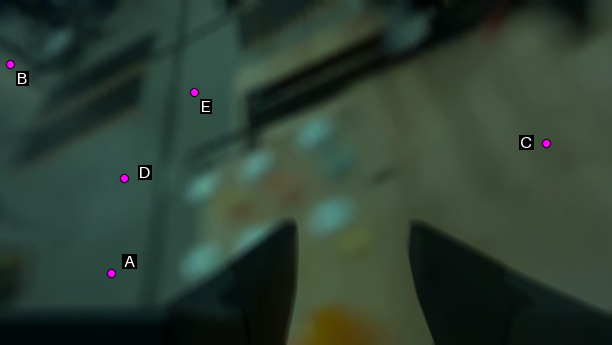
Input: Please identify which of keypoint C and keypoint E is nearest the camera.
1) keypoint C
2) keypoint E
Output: 1
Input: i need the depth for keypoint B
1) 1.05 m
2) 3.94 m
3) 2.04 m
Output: 2
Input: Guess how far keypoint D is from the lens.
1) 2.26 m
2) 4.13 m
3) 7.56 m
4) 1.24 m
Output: 1
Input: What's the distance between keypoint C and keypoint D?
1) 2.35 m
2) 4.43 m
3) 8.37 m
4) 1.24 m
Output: 1
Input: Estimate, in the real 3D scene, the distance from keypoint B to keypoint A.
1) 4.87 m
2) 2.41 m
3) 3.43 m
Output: 3
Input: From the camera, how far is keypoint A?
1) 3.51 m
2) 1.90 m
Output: 2
